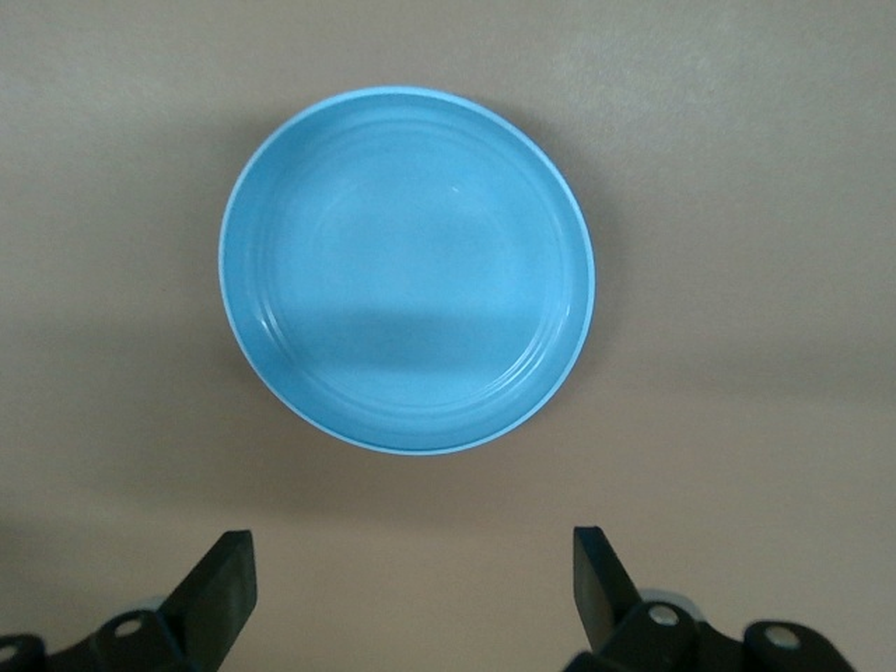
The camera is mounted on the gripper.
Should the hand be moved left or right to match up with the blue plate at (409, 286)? Left.
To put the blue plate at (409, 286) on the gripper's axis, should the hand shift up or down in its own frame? Up.
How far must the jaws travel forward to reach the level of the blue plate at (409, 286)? 14.7 cm.
